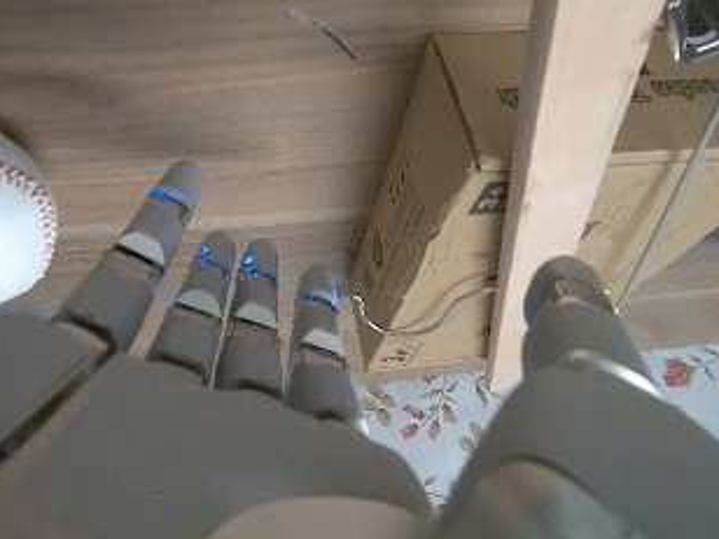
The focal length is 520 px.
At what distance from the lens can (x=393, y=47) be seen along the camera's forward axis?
22.5cm

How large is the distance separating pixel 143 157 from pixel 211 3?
0.275ft

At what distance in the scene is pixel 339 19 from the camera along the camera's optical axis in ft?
0.681

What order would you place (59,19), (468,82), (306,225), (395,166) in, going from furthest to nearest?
1. (306,225)
2. (395,166)
3. (468,82)
4. (59,19)

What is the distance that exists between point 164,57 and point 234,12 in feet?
0.109

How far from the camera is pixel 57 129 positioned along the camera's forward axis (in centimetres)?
20.8

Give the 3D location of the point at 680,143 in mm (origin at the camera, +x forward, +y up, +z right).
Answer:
(203, 41, 109)

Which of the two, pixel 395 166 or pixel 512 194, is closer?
pixel 512 194

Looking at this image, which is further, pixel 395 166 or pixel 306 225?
pixel 306 225

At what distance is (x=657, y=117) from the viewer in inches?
8.11

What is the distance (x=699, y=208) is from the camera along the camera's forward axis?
0.778 ft

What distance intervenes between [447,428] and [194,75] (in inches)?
20.34

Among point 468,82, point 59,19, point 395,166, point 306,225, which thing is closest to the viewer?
point 59,19

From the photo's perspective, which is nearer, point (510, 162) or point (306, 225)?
point (510, 162)

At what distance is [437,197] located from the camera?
0.731 feet

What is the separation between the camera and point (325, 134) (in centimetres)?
25.8

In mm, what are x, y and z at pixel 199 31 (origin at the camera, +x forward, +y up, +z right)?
(192, 86, -63)

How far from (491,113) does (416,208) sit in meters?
0.056

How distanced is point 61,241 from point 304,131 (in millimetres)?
149

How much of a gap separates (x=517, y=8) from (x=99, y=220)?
0.222m

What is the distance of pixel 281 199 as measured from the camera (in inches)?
11.48

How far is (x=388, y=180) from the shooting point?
27.6 cm

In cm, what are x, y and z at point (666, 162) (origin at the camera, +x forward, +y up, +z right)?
(20.6, 3.5, 10.6)
